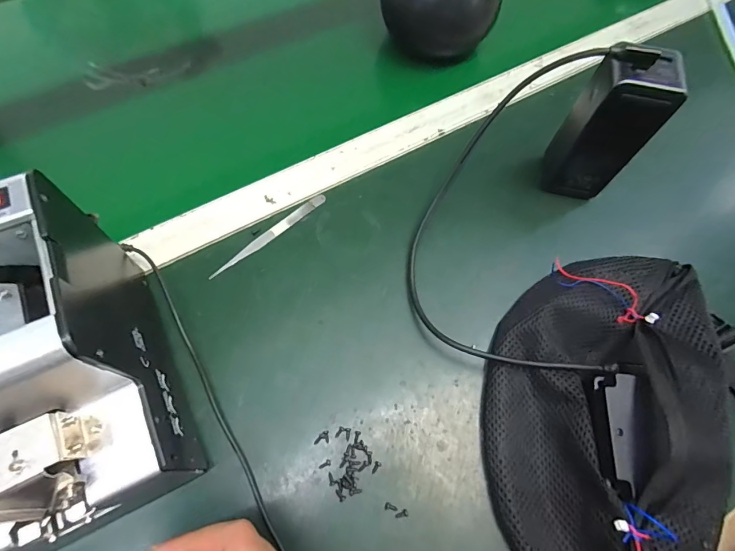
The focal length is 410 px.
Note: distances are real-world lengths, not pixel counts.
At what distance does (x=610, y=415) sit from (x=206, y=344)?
302 mm

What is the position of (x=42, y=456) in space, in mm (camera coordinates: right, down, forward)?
(-163, 91, 204)

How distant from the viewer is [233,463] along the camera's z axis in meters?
0.296

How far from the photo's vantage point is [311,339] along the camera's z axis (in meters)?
0.341

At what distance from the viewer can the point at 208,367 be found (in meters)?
0.321

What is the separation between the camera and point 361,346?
340 millimetres

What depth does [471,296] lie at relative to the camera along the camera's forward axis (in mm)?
366

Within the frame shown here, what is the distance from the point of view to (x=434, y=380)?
33.4 centimetres

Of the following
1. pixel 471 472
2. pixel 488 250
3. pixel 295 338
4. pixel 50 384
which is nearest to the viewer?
pixel 50 384

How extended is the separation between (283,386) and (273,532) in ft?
0.322

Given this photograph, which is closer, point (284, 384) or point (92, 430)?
point (92, 430)

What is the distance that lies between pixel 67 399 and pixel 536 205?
41.1 centimetres

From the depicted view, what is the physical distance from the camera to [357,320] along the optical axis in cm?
35.0

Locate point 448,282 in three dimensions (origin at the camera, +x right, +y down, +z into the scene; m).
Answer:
(0.074, 0.007, 0.372)

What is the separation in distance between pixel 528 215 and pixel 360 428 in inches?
10.24

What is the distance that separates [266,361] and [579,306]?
0.840 feet

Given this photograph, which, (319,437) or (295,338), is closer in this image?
(319,437)

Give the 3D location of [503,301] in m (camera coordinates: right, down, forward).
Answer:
(0.120, 0.023, 0.361)

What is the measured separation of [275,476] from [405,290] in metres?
0.179

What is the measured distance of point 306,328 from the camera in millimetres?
344

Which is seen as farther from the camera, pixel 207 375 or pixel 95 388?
pixel 207 375

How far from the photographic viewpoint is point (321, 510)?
288 mm

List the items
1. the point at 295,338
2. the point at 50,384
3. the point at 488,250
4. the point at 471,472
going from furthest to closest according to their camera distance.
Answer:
the point at 488,250
the point at 295,338
the point at 471,472
the point at 50,384
